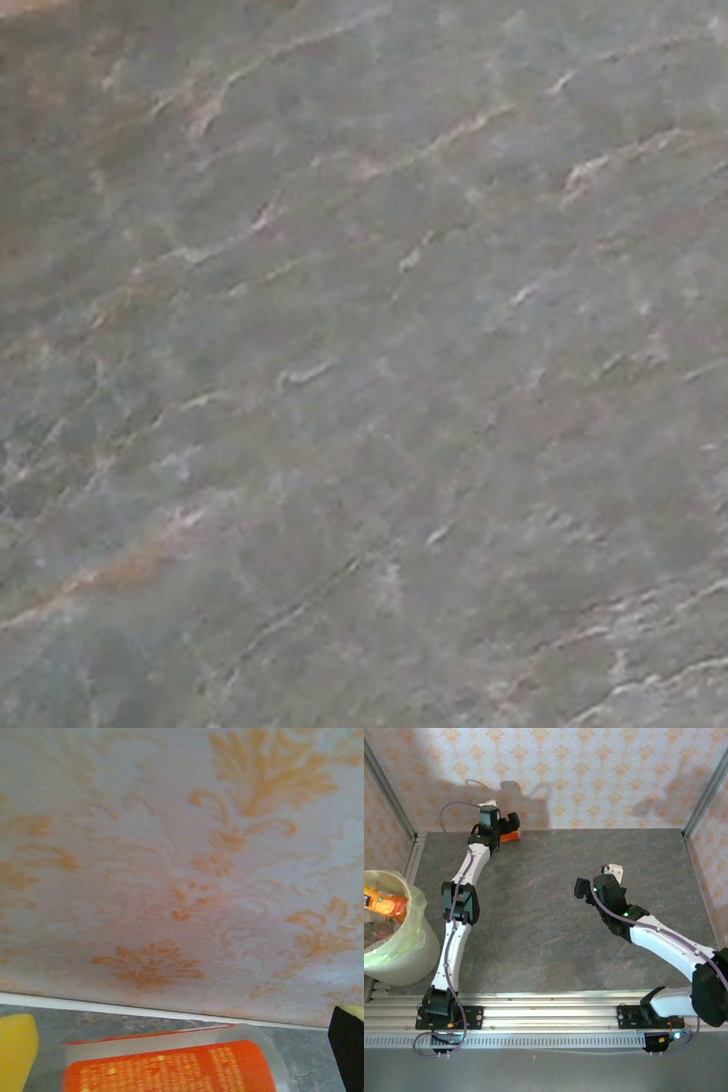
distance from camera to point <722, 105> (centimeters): 37
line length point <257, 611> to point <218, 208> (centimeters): 14
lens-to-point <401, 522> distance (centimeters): 33
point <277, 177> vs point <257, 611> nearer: point <257, 611>
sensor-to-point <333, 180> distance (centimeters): 41
